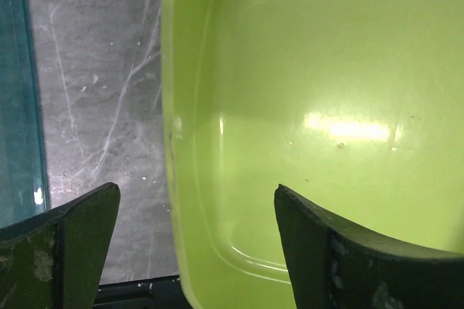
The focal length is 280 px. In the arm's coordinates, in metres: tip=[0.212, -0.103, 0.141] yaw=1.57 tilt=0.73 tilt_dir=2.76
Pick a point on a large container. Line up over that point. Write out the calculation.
Large container: at (323, 90)
Going straight down, the gripper lands at: (158, 145)
Offset right in the image ≈ 0.139 m
Offset up in the image ≈ 0.055 m
Image right, in the arm's axes = (cos(yaw), sin(yaw)) = (cos(1.57), sin(1.57)) = (0.001, 1.000)
Image up, in the arm's axes = (-sin(yaw), cos(yaw)) = (-1.000, 0.001)
Move = offset right × image right + offset up × image up = 0.139 × (0.001, 1.000) + 0.055 × (-1.000, 0.001) = (-0.055, 0.139) m
Target = tip + move = (0.212, -0.103) + (-0.055, 0.139) = (0.157, 0.036) m
Distance to move = √((-0.055)² + 0.139²) = 0.149 m
Lined up to begin with (within 0.02 m)? 0.149 ≥ 0.02, so no
